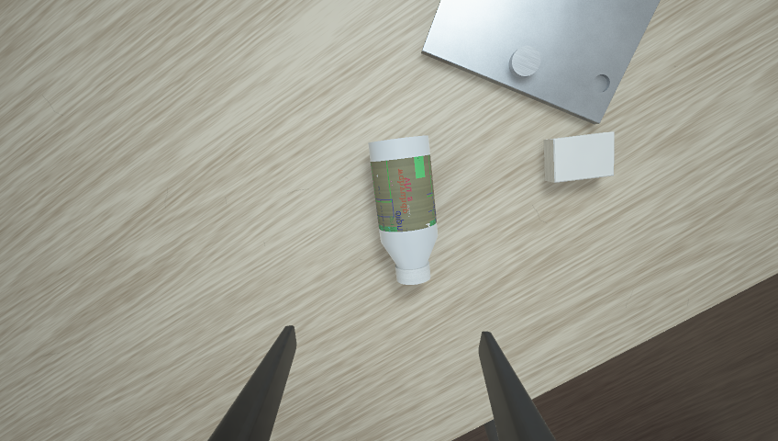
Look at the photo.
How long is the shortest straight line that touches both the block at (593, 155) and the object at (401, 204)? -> 10.2 centimetres
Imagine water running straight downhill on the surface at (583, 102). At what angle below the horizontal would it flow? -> 0°
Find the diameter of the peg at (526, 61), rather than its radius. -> 2.3 centimetres
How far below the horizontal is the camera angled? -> 78°
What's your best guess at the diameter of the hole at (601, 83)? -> 1.4 centimetres
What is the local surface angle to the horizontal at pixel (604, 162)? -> 0°
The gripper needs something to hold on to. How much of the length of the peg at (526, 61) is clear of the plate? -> 0.8 centimetres
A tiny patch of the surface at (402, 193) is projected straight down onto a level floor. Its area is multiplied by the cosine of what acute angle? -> 4°
